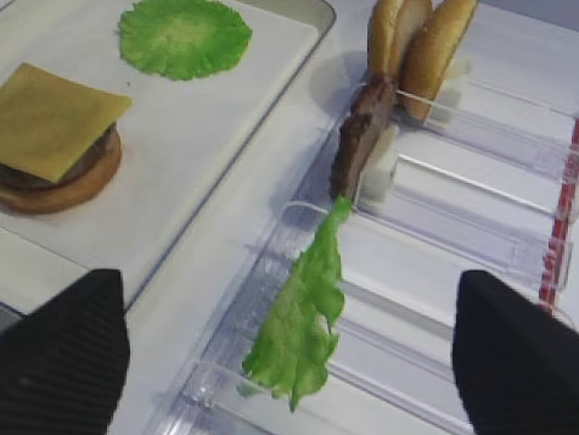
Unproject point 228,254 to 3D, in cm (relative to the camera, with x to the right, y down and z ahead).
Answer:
(-4.1, 2.4, 39.6)

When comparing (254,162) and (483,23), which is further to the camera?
(483,23)

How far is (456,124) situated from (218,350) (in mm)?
265

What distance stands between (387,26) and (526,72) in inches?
7.13

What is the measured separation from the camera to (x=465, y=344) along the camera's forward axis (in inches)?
4.58

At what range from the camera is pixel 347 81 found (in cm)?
50.5

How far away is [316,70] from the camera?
51.1 cm

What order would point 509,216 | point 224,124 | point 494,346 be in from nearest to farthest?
point 494,346
point 509,216
point 224,124

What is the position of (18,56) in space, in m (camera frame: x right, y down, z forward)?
(-0.224, -0.133, 0.491)

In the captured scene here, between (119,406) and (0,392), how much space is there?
279 millimetres

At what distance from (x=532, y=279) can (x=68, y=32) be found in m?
0.42

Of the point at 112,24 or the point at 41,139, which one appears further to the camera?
the point at 112,24

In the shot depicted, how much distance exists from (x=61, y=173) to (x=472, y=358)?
313 mm

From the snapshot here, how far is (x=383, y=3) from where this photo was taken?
422 mm

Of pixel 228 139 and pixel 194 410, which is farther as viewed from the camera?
pixel 228 139

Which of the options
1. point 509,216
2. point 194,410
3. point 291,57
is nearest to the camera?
point 194,410

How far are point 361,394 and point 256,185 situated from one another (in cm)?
16.3

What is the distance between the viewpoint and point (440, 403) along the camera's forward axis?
34.5 cm

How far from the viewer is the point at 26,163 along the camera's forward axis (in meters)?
0.37

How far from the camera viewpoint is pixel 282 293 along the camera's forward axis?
0.32m

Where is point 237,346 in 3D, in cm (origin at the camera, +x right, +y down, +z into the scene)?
(-3.1, 7.6, 35.8)

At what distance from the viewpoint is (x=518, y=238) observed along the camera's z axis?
415mm

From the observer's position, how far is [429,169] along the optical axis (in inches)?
17.65
